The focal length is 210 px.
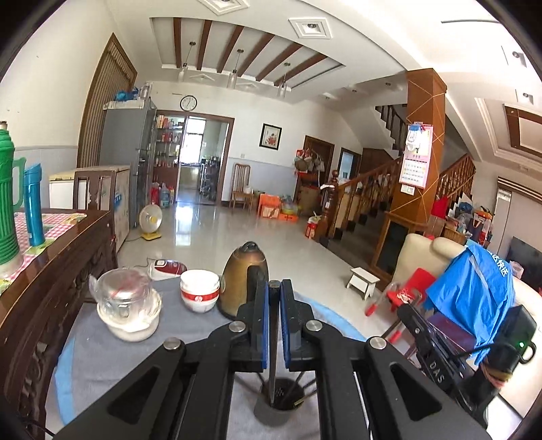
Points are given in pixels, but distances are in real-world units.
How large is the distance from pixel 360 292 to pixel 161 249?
2.251m

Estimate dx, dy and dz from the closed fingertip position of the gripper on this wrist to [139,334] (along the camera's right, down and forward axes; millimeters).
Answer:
(-317, 213, 255)

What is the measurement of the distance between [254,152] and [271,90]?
1.493 meters

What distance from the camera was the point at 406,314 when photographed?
170 mm

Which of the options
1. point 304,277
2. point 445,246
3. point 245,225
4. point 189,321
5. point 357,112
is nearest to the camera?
point 189,321

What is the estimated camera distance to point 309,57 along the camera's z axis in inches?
85.42

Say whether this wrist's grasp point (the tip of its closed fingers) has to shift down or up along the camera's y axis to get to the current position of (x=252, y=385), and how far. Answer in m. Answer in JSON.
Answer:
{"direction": "down", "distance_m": 0.309}

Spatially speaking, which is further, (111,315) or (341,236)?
(341,236)

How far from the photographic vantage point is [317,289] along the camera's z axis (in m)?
2.000

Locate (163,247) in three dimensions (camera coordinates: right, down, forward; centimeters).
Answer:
(-123.6, 17.2, 218.3)

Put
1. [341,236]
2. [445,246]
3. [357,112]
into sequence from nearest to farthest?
[445,246] → [341,236] → [357,112]

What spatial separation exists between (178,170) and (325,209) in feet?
10.062

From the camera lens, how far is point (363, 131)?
479.4 centimetres

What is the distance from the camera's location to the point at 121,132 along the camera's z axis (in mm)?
1928

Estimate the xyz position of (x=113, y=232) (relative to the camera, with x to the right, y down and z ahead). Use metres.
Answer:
(-1.128, -0.005, 1.182)

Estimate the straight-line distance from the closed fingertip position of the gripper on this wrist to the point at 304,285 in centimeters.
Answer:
199.5

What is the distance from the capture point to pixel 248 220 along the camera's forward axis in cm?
395.1

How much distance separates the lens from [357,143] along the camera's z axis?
17.532 feet

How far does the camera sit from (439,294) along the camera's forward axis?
3.278 ft

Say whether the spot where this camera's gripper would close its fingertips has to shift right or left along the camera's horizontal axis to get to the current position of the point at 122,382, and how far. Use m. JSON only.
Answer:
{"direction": "left", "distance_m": 0.049}

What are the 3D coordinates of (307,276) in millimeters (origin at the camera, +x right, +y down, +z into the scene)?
(410, 485, 2235)

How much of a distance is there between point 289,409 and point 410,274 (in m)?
1.813

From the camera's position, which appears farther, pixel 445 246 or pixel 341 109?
pixel 341 109

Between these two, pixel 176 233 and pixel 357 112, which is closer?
pixel 176 233

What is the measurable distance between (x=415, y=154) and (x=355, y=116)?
138.93 inches

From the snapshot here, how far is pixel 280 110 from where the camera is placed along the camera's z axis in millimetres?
4295

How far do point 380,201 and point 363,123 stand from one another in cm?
245.8
